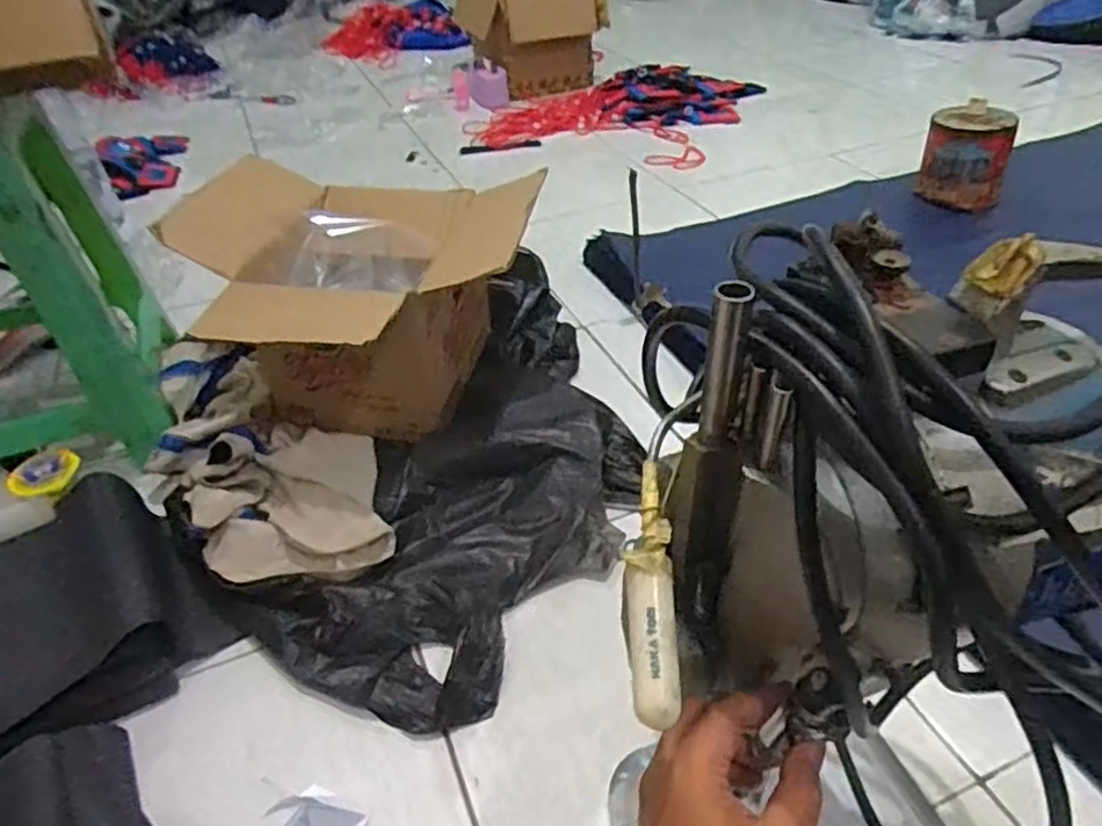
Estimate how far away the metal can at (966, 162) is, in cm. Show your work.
Opposite edges: (981, 98), (953, 210)
Actual size: about 21.7 cm
Size in pixels = sqrt((981 - 953)^2 + (210 - 98)^2) = 115 px
Focal length: about 750 px
Depth = focal length * actual size / size in pixels = 750 * 21.7 / 115 = 141.5 cm
